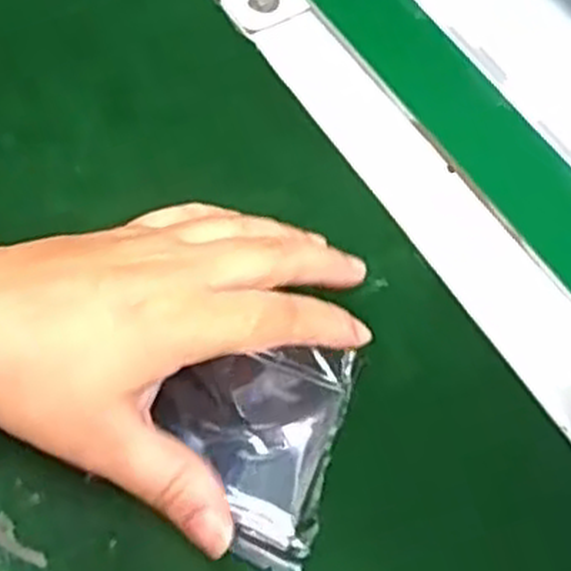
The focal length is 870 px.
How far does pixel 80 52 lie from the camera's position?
1.442ft

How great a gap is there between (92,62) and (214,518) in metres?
0.250

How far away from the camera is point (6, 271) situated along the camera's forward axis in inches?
11.80

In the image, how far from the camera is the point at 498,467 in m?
0.368

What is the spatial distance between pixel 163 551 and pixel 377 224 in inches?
6.47

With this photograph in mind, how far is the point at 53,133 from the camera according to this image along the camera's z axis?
41.3cm

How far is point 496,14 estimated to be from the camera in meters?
0.471

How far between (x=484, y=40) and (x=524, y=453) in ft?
0.723

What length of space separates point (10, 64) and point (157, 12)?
83 millimetres

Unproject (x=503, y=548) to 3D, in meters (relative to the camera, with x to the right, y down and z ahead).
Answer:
(0.084, 0.099, 0.360)

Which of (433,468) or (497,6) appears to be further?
(497,6)

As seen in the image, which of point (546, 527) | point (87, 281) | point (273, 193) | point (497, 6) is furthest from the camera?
point (497, 6)

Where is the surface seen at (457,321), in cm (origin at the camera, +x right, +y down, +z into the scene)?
(7.5, 1.4, 38.8)

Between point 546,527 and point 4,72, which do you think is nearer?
point 546,527

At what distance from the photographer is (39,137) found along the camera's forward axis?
41.0cm

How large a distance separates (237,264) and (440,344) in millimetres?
111

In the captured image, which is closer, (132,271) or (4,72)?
(132,271)

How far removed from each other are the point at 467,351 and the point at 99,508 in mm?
161

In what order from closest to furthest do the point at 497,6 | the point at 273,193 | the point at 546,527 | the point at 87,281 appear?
the point at 87,281 → the point at 546,527 → the point at 273,193 → the point at 497,6

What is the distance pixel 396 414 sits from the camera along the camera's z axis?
0.364 metres

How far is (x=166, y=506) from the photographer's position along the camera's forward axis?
0.291 meters

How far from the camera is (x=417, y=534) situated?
35.4 cm

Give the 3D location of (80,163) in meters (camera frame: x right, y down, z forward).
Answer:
(-0.096, -0.058, 0.406)
